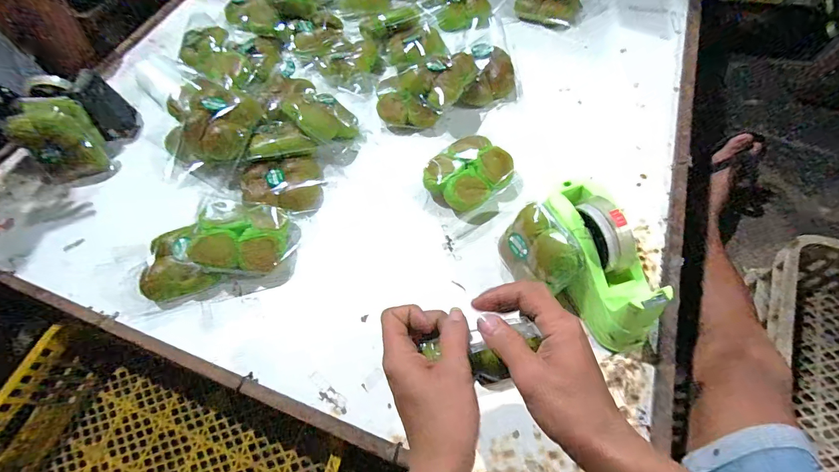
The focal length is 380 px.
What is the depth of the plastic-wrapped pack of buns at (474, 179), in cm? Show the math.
Edges: (434, 199), (501, 148)
Physical span ≈ 13.4 cm
Apparent span = √((501 - 434)² + (199 - 148)²) = 84 px
Depth = focal length × physical span / apparent span = 380 × 13.4 / 84 = 60.6 cm
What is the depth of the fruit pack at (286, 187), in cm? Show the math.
Edges: (239, 184), (321, 184)
Physical span ≈ 13.2 cm
Apparent span = 321 - 239 = 82 px
Depth = focal length × physical span / apparent span = 380 × 13.2 / 82 = 61.2 cm
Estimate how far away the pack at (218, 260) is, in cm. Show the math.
Edges: (139, 277), (297, 227)
Physical span ≈ 23.8 cm
Apparent span = √((297 - 139)² + (277 - 227)²) = 166 px
Depth = focal length × physical span / apparent span = 380 × 23.8 / 166 = 54.5 cm
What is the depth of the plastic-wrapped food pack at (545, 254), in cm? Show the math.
Edges: (512, 223), (568, 285)
Physical span ≈ 10.8 cm
Apparent span = √((568 - 512)² + (285 - 223)²) = 84 px
Depth = focal length × physical span / apparent span = 380 × 10.8 / 84 = 48.9 cm
